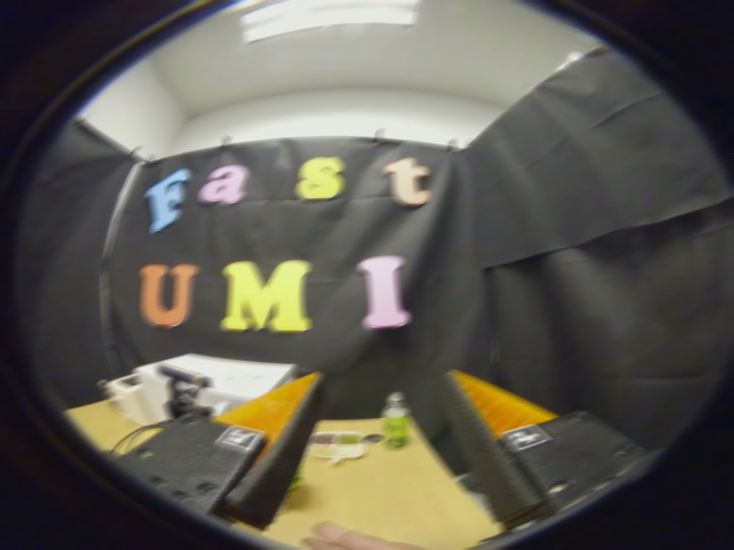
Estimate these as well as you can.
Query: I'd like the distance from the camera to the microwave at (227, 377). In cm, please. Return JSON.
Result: {"value_cm": 51.8}
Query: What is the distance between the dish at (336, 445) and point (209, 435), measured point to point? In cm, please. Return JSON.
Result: {"value_cm": 67.4}
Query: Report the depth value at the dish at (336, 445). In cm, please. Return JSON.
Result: {"value_cm": 53.1}
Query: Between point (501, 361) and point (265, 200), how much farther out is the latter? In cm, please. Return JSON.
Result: {"value_cm": 15.2}
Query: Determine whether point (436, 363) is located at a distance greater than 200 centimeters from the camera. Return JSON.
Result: {"value": false}
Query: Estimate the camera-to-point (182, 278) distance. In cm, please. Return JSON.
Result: {"value_cm": 84.1}
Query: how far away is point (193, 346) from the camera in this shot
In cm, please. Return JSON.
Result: {"value_cm": 79.7}
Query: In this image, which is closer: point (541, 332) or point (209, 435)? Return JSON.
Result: {"value": "point (209, 435)"}
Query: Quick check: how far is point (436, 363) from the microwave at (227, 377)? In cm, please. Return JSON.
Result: {"value_cm": 76.4}
